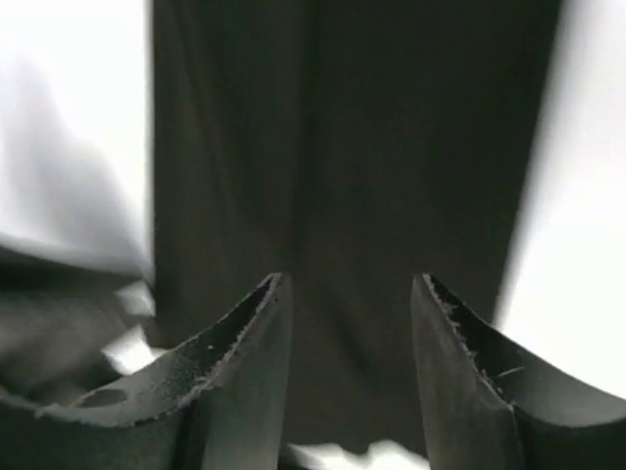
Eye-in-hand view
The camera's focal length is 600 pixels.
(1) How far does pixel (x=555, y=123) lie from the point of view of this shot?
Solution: Approx. 212 millimeters.
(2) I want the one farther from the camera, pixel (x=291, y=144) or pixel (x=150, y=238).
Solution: Pixel (x=150, y=238).
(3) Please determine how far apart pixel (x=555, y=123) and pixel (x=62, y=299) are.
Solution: Approx. 251 millimeters.
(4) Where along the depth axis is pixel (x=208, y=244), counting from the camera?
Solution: Approx. 310 millimeters.
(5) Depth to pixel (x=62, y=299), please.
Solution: Approx. 316 millimeters.
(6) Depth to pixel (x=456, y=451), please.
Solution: Approx. 93 millimeters.
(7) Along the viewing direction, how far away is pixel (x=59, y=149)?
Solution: Approx. 346 millimeters.
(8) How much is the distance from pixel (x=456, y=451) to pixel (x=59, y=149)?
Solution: Approx. 313 millimeters.
